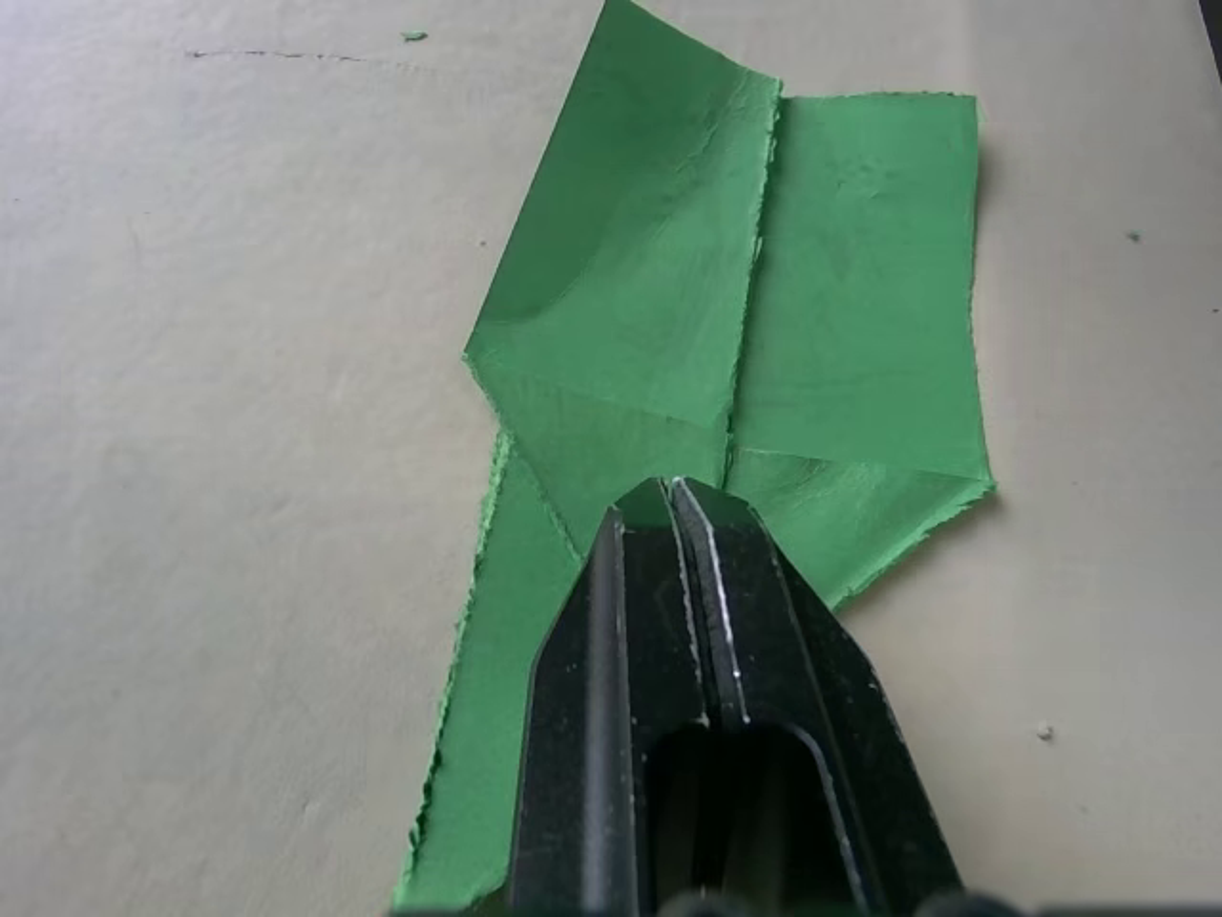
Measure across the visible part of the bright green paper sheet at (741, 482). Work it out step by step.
Physical span ≈ 6.6 cm
Endpoints: (498, 451), (956, 511)
Span in pixels = sqrt((956 - 498)^2 + (511 - 451)^2) = 462 px
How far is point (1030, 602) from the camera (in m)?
0.10
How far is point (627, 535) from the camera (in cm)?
7.8
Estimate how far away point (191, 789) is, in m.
0.09
